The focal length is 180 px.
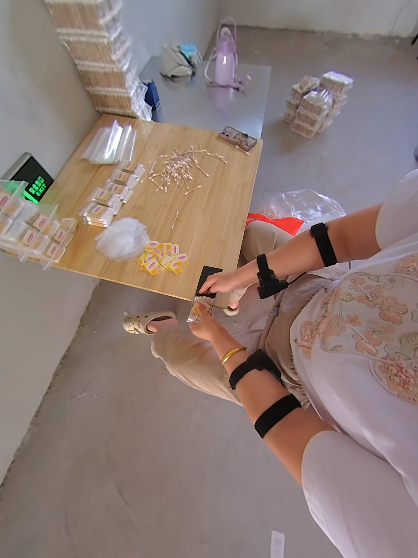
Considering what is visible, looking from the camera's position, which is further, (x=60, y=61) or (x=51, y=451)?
(x=51, y=451)

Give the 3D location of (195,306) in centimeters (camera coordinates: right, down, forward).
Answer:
(-3.9, 8.0, 52.1)

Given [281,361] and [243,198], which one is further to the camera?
[243,198]

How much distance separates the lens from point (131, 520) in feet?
2.40

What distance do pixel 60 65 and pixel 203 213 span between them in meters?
0.82

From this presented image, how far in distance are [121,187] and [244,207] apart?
1.488ft

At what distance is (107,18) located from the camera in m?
0.58

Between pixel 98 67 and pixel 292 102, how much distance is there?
1446mm

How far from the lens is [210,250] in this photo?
23.63 inches

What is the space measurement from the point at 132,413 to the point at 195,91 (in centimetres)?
183.1

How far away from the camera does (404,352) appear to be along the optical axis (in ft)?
0.53

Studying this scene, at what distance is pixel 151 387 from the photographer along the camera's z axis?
918 mm

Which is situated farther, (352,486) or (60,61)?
(60,61)

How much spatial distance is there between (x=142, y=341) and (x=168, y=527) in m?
0.76

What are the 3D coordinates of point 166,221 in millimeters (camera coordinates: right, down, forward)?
(-154, -206, 642)

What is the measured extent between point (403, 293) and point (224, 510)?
115.8cm

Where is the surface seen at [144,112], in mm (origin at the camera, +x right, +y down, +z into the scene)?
(-313, -808, 869)

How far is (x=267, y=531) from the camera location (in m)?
0.76

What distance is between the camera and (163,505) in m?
0.77

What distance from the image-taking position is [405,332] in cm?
16.9

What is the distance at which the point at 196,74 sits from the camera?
1.10m

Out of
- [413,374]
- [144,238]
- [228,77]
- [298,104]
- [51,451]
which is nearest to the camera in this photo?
[413,374]

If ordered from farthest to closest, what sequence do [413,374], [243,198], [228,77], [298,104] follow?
[298,104] → [228,77] → [243,198] → [413,374]
